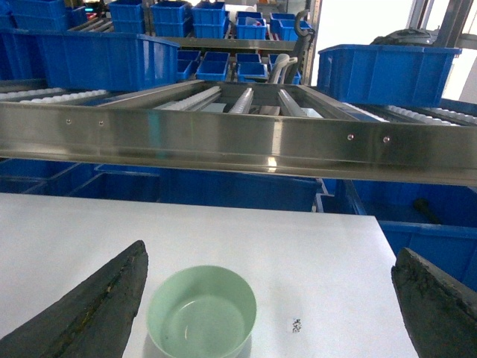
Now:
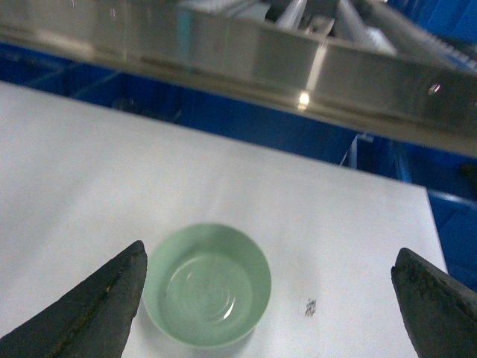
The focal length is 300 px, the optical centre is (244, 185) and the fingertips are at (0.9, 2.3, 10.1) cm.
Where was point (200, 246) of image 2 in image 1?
[193, 291]
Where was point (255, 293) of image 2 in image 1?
[245, 319]
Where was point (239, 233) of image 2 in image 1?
[225, 271]
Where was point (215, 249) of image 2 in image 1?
[205, 291]
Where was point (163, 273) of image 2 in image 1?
[164, 316]
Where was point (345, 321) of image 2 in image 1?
[328, 331]
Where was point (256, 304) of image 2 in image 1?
[247, 327]
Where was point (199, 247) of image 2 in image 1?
[192, 292]
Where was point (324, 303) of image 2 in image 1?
[308, 319]
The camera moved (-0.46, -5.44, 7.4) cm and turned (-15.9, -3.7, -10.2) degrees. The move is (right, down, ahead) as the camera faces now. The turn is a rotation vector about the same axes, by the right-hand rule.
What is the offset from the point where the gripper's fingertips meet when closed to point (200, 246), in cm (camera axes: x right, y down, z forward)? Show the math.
In image 1: (193, 291)
Lens distortion: small
Corrected for the turn = (193, 291) rotated by (15.9, 3.7, 10.2) degrees = (205, 195)
Disparity in y = 195 - 246 = -51 px
Pixels from centre = 195 - 185 = 10 px
Depth = (focal length × move down - pixels from centre × move ahead) / disparity = (300 × (-5.44) - 10 × 7.4) / (-51) = (-1632 - 74) / (-51) = -1706 / (-51) = 33.5 cm
Right of the camera = (x - centre x) × depth / focal length = (200 - 244) × 33.5 / 300 = -4.9 cm
Down from the camera = (y - centre y) × depth / focal length = (246 - 185) × 33.5 / 300 = 6.8 cm
From the fingertips = (right, down, depth) - fingertips = (-4.9, 6.8, 33.5) - (0.9, 2.3, 10.1) = (-5.8, 4.5, 23.4) cm
Between the fingers? no
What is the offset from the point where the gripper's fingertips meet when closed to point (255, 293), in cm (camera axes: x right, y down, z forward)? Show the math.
In image 1: (245, 319)
Lens distortion: small
Corrected for the turn = (245, 319) rotated by (15.9, 3.7, 10.2) degrees = (249, 228)
Disparity in y = 228 - 293 = -65 px
Pixels from centre = 228 - 185 = 43 px
Depth = (focal length × move down - pixels from centre × move ahead) / disparity = (300 × (-5.44) - 43 × 7.4) / (-65) = (-1632 - 318.2) / (-65) = -1950.2 / (-65) = 30.0 cm
Right of the camera = (x - centre x) × depth / focal length = (255 - 244) × 30.0 / 300 = 1.1 cm
Down from the camera = (y - centre y) × depth / focal length = (293 - 185) × 30.0 / 300 = 10.8 cm
From the fingertips = (right, down, depth) - fingertips = (1.1, 10.8, 30.0) - (0.9, 2.3, 10.1) = (0.2, 8.5, 19.9) cm
Between the fingers? no
